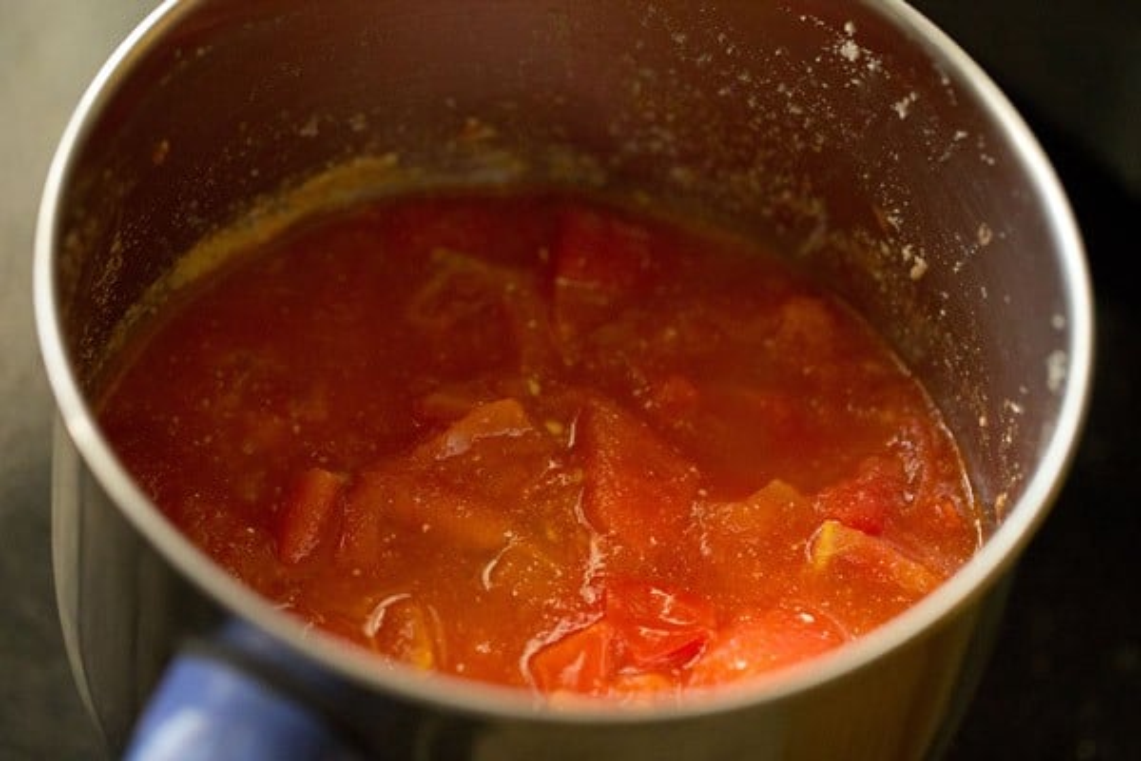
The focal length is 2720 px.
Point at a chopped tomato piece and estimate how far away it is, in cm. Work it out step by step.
Position in the image: (765, 645)
Endpoints: (691, 672), (833, 624)
Span in pixels = sqrt((833 - 691)^2 + (672 - 624)^2) = 150 px
Real span: about 2.3 cm
Depth = focal length * real span / span in pixels = 2720 * 2.3 / 150 = 41.7 cm
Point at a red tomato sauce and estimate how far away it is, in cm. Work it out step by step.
Position in the image: (548, 446)
Endpoints: (115, 385), (974, 507)
Span in pixels = sqrt((974 - 115)^2 + (507 - 385)^2) = 868 px
Real span: about 14.2 cm
Depth = focal length * real span / span in pixels = 2720 * 14.2 / 868 = 44.5 cm
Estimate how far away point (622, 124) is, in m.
0.48
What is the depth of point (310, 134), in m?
0.47
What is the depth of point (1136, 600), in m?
0.50
